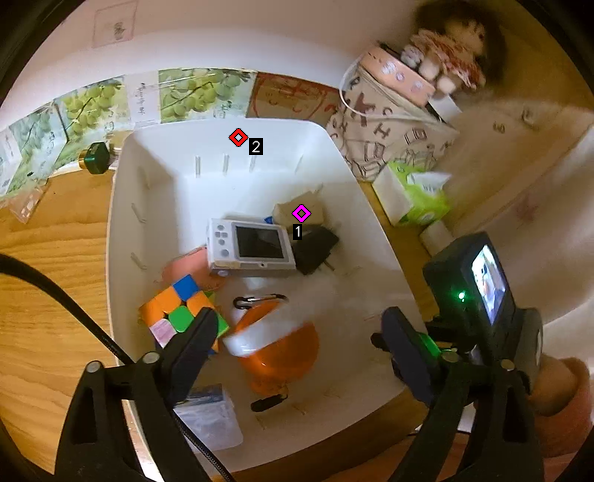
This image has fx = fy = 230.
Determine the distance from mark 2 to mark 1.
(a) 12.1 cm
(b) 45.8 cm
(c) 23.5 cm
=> (a) 12.1 cm
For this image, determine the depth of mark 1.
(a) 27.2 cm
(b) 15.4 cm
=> (a) 27.2 cm
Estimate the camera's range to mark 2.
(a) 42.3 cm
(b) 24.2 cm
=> (b) 24.2 cm
